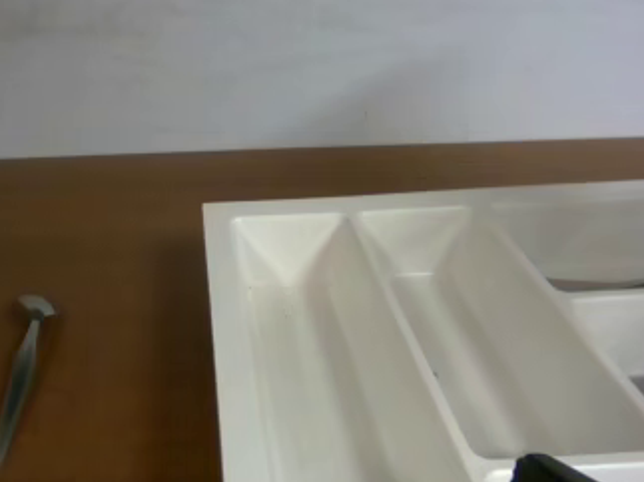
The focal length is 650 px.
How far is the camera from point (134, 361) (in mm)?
357

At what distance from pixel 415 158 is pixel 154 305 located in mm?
310

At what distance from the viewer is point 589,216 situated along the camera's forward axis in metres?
0.45

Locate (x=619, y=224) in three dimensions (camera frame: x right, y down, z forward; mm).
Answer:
(187, -10, 455)

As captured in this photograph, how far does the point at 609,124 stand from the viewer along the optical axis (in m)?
0.67

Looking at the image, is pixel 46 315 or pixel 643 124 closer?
pixel 46 315

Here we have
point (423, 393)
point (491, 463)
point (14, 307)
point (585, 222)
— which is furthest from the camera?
point (585, 222)

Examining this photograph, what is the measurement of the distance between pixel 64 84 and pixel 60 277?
23.0cm

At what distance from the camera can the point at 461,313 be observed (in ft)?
1.36

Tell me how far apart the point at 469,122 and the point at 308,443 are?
0.41m

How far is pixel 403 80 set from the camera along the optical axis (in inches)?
24.39

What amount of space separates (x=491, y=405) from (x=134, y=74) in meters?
0.41

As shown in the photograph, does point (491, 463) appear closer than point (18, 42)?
Yes

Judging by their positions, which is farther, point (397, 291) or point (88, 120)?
point (88, 120)

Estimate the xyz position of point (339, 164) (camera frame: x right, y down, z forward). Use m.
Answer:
(0.014, -0.069, 0.601)

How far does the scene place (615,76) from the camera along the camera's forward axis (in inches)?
25.56

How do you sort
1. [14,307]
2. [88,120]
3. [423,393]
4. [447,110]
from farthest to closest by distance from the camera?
1. [447,110]
2. [88,120]
3. [14,307]
4. [423,393]

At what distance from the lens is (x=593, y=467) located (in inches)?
10.04

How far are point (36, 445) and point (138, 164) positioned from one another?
0.34 m

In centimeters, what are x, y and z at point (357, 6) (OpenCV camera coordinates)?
(2.8, -20.3, 58.2)

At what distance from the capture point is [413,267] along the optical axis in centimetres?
44.2

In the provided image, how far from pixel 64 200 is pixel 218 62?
0.612 ft

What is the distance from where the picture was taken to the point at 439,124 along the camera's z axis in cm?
64.5
